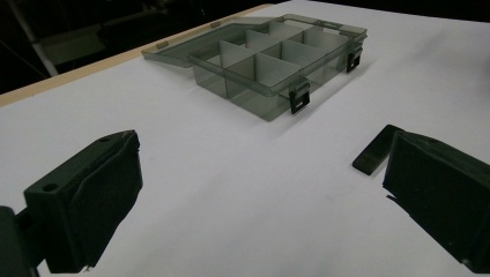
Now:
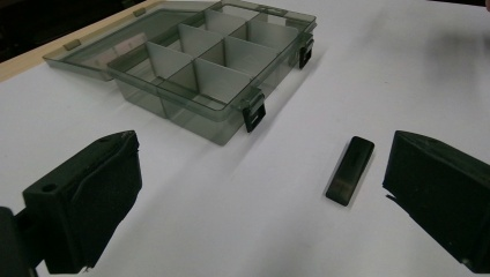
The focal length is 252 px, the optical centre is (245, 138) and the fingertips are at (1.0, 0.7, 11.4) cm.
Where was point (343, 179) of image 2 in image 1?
[371, 154]
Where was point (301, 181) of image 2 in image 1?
[332, 153]
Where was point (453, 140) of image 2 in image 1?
out of view
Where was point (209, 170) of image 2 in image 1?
[256, 137]
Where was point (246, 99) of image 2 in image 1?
[294, 84]
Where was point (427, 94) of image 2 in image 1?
[473, 102]
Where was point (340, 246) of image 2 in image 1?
[359, 202]
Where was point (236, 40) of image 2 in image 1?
[292, 43]
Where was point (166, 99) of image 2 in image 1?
[230, 79]
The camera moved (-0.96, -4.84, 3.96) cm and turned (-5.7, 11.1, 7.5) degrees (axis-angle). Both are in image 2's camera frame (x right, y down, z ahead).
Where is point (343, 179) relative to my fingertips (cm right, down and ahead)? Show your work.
Same point in image 1: (371, 154)
Lens distortion: small
Without the rotation = (371, 154) rotated by (5.7, -11.1, -7.5) degrees = (314, 116)
Shift in y = 116 - 179 = -63 px
Pixels from centre = 116 - 138 = -22 px
Depth = (focal length × move down - pixels from centre × move ahead) / shift = (252 × (-4.84) - (-22) × 3.96) / (-63) = (-1219.68 - (-87.12)) / (-63) = -1132.56 / (-63) = 18.0 cm
Right of the camera = (x - centre x) × depth / focal length = (343 - 245) × 18.0 / 252 = 7.0 cm
Down from the camera = (y - centre y) × depth / focal length = (179 - 138) × 18.0 / 252 = 2.9 cm
Offset = (right, down, depth) - fingertips = (7.0, 2.9, 18.0) - (1.0, 0.7, 11.4) = (6.0, 2.2, 6.6) cm
Would the fingertips close on that exact spot? no
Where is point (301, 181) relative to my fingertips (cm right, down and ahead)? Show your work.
Same point in image 1: (332, 153)
Lens distortion: small
Without the rotation = (332, 153) rotated by (5.7, -11.1, -7.5) degrees = (280, 120)
Shift in y = 120 - 181 = -61 px
Pixels from centre = 120 - 138 = -18 px
Depth = (focal length × move down - pixels from centre × move ahead) / shift = (252 × (-4.84) - (-18) × 3.96) / (-61) = (-1219.68 - (-71.28)) / (-61) = -1148.4 / (-61) = 18.8 cm
Right of the camera = (x - centre x) × depth / focal length = (301 - 245) × 18.8 / 252 = 4.2 cm
Down from the camera = (y - centre y) × depth / focal length = (181 - 138) × 18.8 / 252 = 3.2 cm
Offset = (right, down, depth) - fingertips = (4.2, 3.2, 18.8) - (1.0, 0.7, 11.4) = (3.2, 2.5, 7.4) cm
Would the fingertips close on that exact spot? no
